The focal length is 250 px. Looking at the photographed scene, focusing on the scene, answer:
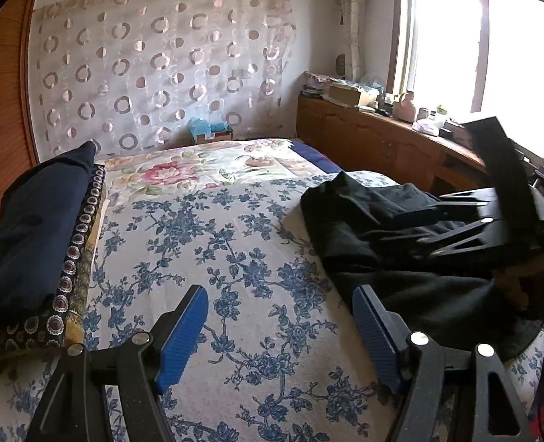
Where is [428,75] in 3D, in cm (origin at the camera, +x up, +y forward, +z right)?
(114.7, 140.0, 119.9)

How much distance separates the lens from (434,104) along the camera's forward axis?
1423 mm

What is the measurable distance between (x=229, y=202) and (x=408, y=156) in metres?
1.334

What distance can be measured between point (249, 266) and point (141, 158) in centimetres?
123.2

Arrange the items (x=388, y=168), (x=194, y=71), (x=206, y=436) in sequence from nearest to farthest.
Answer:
1. (x=206, y=436)
2. (x=388, y=168)
3. (x=194, y=71)

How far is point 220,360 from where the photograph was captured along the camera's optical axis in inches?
6.83

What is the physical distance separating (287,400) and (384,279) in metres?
0.139

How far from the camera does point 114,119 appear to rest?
154.2 cm

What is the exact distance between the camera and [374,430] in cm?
12.2

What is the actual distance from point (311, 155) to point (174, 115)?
1.184m

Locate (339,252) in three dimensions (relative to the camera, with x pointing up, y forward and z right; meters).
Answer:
(-0.033, 0.252, 0.070)

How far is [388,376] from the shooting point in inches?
2.49

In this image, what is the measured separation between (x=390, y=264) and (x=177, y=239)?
24.7 cm

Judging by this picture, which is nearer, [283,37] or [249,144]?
[249,144]

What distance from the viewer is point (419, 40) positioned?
134.7 cm

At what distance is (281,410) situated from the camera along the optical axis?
141 millimetres

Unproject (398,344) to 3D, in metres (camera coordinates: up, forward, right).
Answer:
(-0.040, 0.067, 0.042)

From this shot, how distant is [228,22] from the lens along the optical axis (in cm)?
150.0

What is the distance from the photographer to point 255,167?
1164mm

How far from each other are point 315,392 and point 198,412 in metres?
0.089

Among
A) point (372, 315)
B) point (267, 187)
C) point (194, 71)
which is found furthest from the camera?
point (194, 71)

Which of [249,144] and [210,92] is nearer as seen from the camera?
[249,144]

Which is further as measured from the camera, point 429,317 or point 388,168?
point 388,168
